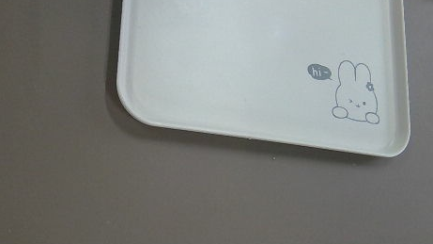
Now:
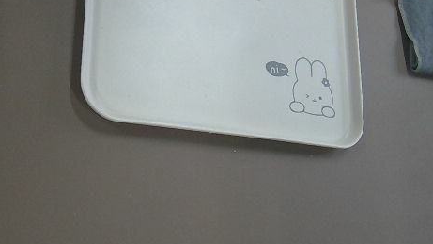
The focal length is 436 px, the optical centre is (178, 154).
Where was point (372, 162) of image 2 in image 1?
[417, 172]
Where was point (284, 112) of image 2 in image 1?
[326, 118]
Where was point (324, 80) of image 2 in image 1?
[368, 84]
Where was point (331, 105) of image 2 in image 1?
[375, 111]
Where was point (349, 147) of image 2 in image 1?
[395, 156]
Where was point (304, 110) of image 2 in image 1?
[348, 116]
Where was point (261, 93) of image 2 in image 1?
[303, 98]
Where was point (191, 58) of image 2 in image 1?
[230, 60]
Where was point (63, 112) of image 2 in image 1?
[98, 115]
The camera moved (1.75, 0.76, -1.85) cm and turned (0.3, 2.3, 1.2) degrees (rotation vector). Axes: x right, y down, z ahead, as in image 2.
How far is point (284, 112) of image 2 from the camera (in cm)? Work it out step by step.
Same point in image 1: (326, 118)
Lens distortion: small
Without the rotation = (326, 118) rotated by (-0.3, -2.3, -1.2) degrees = (306, 118)
Disparity in x = 306 − 284 = 22 px
Pixels from centre = 306 − 178 = 128 px
Depth = (focal length × move right − pixels from centre × move ahead) / disparity = (436 × 1.75 − 128 × (-1.85)) / 22 = (763 − (-236.8)) / 22 = 999.8 / 22 = 45.4 cm
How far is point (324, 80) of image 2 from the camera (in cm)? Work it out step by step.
Same point in image 1: (368, 84)
Lens distortion: small
Without the rotation = (368, 84) rotated by (-0.3, -2.3, -1.2) degrees = (346, 84)
Disparity in x = 346 − 324 = 22 px
Pixels from centre = 346 − 178 = 168 px
Depth = (focal length × move right − pixels from centre × move ahead) / disparity = (436 × 1.75 − 168 × (-1.85)) / 22 = (763 − (-310.8)) / 22 = 1073.8 / 22 = 48.8 cm
